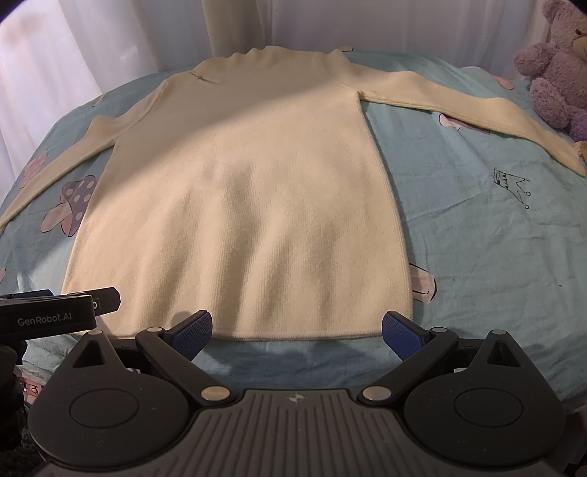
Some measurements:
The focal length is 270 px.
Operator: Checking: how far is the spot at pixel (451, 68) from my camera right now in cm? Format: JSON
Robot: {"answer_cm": 40.3}
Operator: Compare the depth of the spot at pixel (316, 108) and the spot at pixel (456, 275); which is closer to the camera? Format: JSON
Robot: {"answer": "spot at pixel (456, 275)"}
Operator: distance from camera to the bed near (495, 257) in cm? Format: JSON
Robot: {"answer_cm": 21.4}
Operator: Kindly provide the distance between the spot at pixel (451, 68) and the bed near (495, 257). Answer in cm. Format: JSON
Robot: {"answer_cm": 43.9}
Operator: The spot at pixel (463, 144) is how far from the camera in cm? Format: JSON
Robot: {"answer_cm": 29.0}
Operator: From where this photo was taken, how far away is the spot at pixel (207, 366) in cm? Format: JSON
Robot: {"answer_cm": 19.5}
